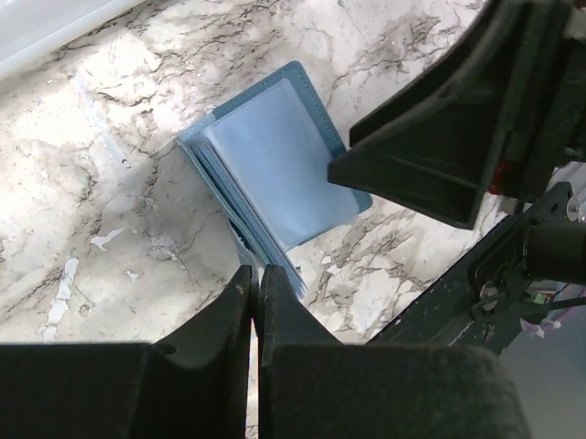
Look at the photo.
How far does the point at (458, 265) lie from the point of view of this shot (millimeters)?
Roughly 383 mm.
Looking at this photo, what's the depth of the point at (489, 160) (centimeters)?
17.3 cm from the camera.
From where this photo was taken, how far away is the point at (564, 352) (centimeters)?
It's 50.5 cm away.
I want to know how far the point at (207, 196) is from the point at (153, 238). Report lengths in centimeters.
My estimate is 4.1 cm.
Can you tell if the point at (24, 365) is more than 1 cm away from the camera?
yep
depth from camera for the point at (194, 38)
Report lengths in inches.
About 9.2 in from the camera.
